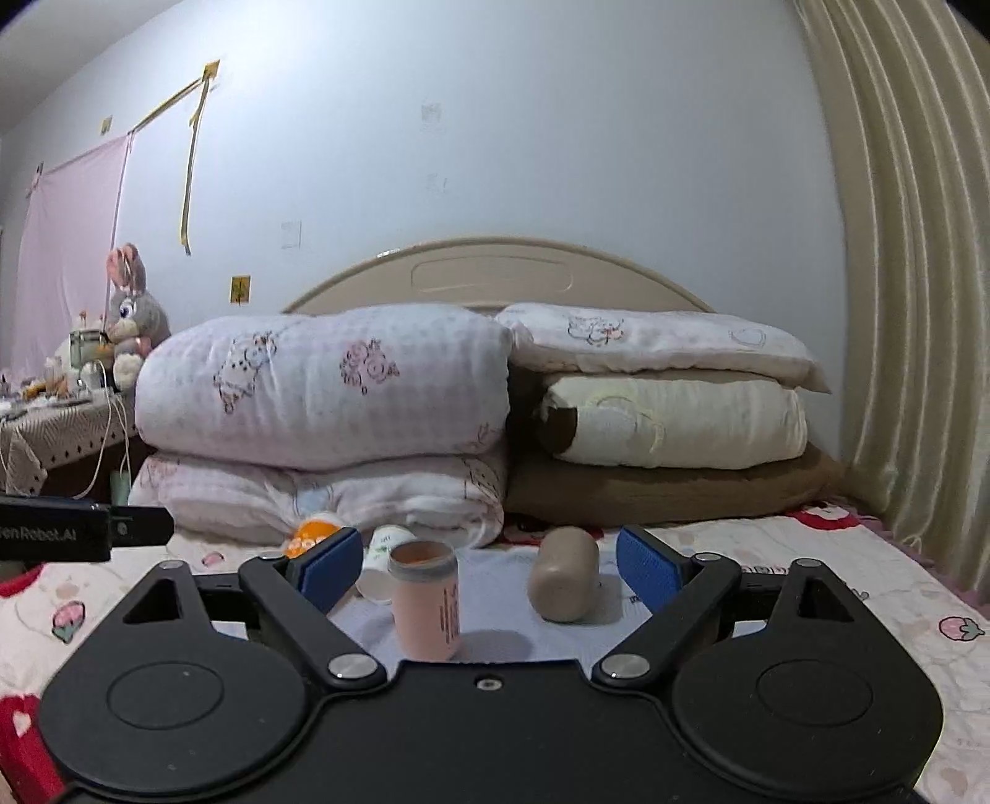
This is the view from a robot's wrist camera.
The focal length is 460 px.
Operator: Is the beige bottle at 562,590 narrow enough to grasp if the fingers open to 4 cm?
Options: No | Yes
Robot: No
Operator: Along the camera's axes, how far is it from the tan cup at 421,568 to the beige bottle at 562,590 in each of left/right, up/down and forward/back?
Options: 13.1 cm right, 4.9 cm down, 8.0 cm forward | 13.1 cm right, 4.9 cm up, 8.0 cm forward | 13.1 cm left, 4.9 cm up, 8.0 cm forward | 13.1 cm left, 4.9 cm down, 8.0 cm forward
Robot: 13.1 cm right, 4.9 cm down, 8.0 cm forward
